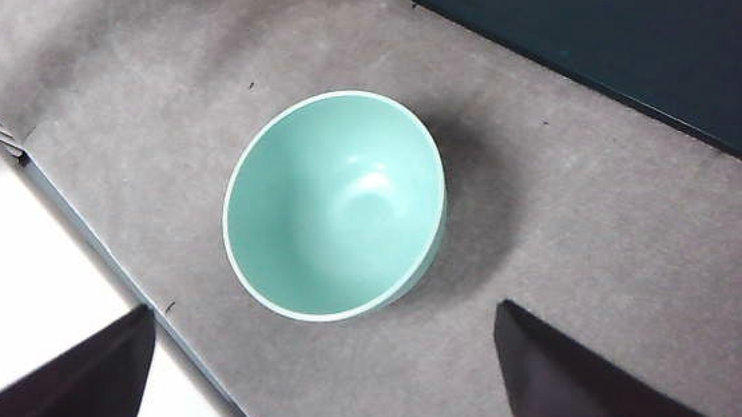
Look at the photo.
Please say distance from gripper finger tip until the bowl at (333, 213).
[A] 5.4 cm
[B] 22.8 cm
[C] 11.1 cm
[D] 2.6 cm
B
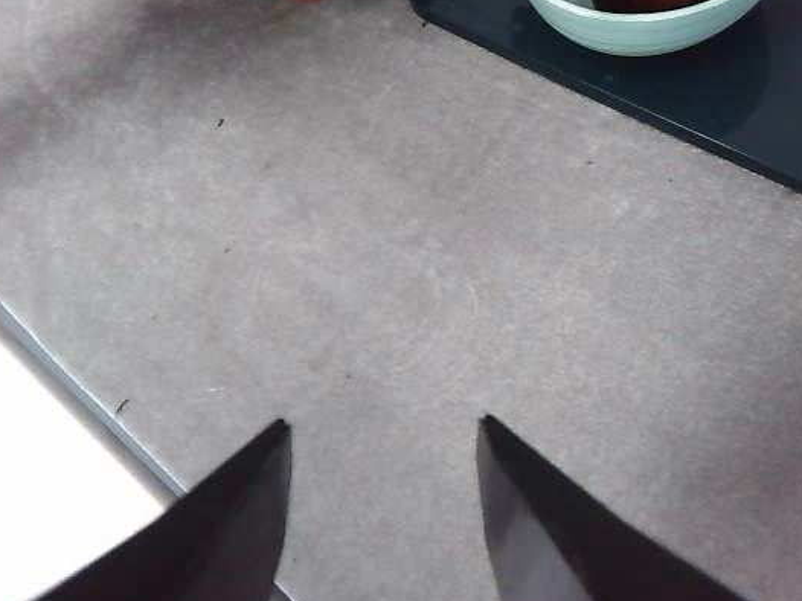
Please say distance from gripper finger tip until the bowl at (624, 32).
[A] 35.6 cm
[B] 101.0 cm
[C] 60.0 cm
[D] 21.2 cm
D
